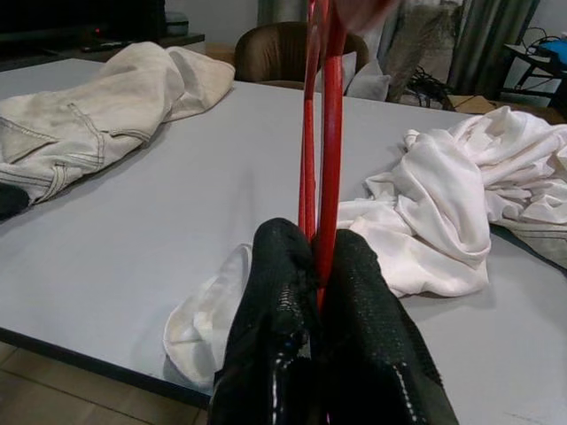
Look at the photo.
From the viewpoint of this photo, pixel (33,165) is 34 cm away.
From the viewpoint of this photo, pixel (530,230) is 33 cm away.
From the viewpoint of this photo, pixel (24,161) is 35 cm away.
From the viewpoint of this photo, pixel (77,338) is 22 cm away.
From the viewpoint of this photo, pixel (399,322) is 6 cm away.
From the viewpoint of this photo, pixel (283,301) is 6 cm away.
